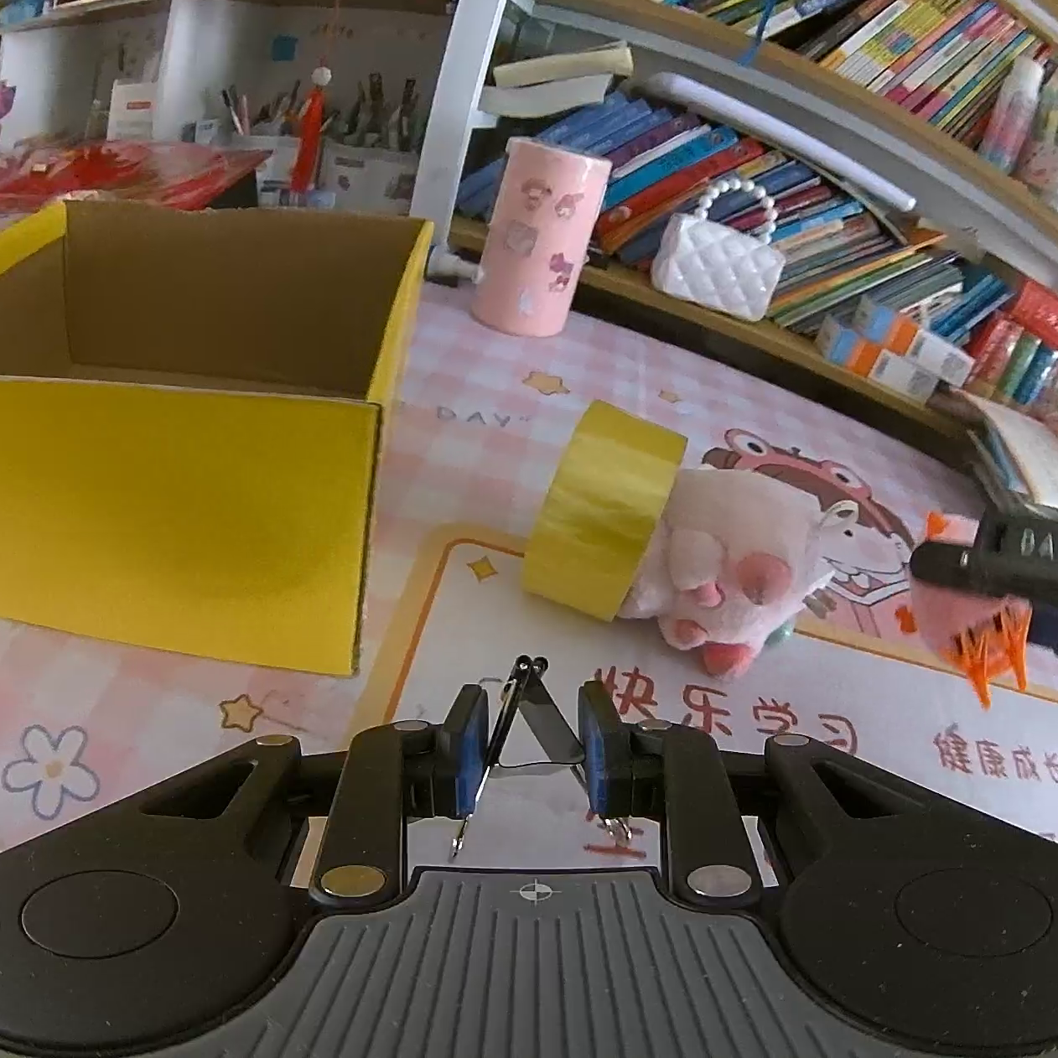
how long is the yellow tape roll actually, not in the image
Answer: around 8.5cm
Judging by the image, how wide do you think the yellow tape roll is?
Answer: around 4.3cm
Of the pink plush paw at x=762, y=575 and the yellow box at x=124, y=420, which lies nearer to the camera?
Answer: the yellow box
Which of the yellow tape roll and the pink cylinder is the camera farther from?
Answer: the pink cylinder
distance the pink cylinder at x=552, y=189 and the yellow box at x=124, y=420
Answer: around 39.9cm
